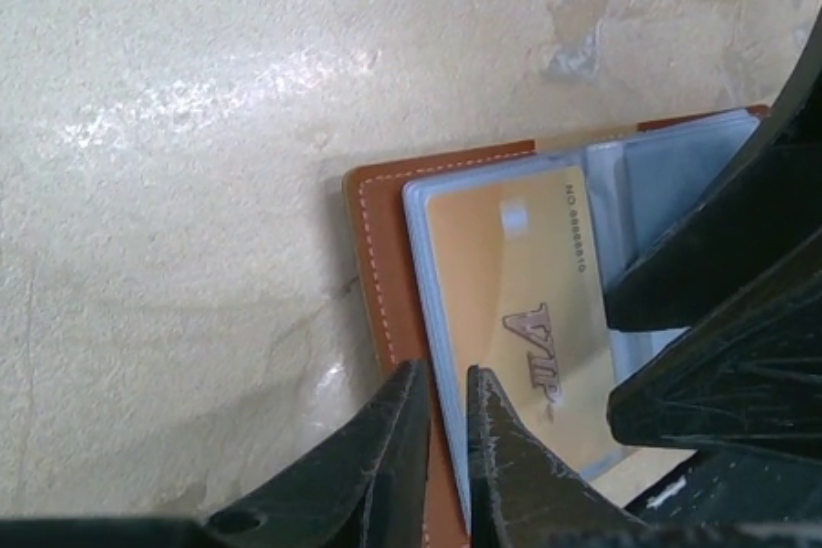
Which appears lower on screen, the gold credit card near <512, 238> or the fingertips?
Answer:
the fingertips
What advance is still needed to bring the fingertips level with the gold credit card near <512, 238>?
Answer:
approximately 4.6 cm
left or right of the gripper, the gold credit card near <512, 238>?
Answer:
right
